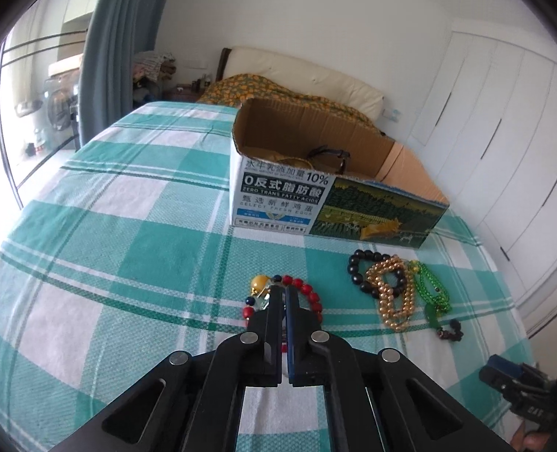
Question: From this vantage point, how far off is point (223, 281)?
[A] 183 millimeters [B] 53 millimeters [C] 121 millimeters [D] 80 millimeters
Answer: A

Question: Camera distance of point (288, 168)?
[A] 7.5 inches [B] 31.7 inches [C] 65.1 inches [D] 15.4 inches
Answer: A

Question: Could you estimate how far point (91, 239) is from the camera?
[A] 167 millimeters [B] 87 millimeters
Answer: A

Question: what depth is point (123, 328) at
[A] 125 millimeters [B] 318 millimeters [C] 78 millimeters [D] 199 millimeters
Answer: A

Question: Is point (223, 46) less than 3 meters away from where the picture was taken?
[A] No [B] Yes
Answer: B

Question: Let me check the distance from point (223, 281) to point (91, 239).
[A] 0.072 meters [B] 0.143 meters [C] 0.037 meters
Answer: B

